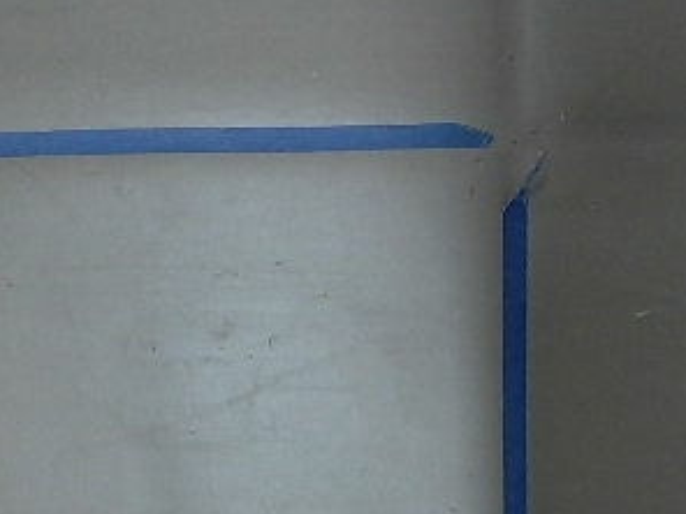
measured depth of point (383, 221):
17 in
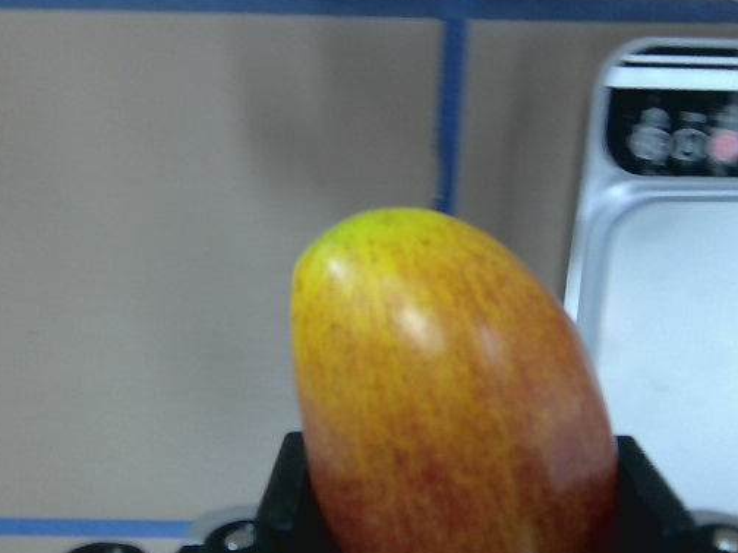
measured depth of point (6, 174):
11 in
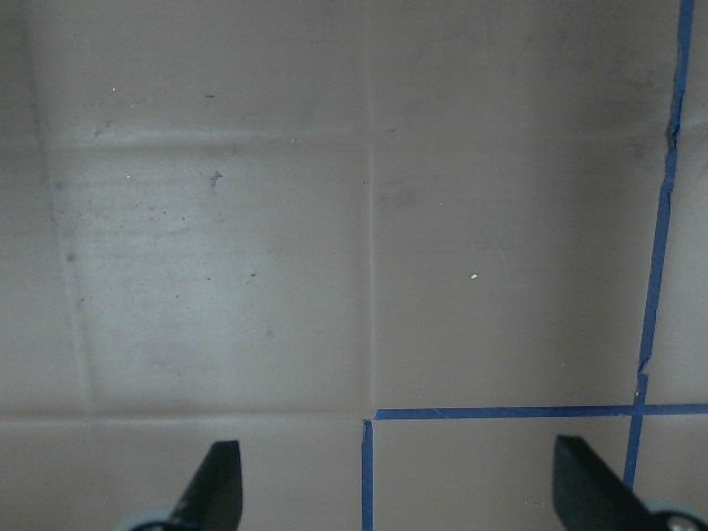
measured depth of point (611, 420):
18 in
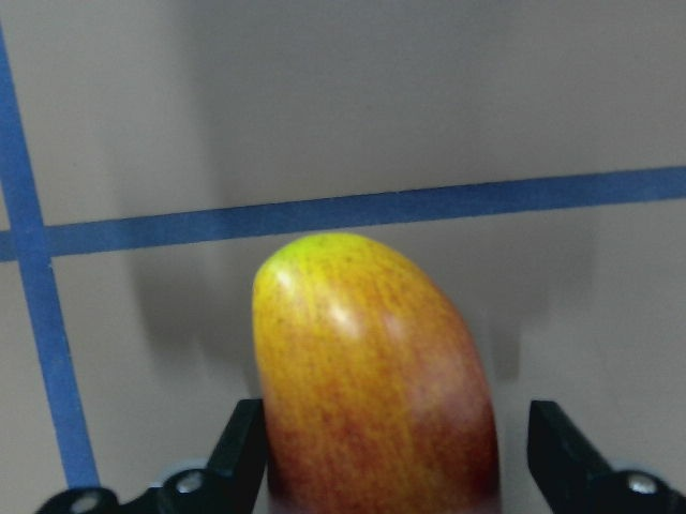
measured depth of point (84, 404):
7 in
